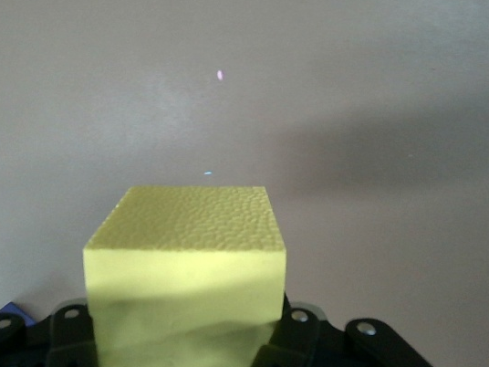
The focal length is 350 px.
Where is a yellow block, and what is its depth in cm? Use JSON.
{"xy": [184, 261], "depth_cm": 10.4}
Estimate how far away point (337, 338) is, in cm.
11.0
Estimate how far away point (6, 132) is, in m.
0.375
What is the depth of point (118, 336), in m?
0.110
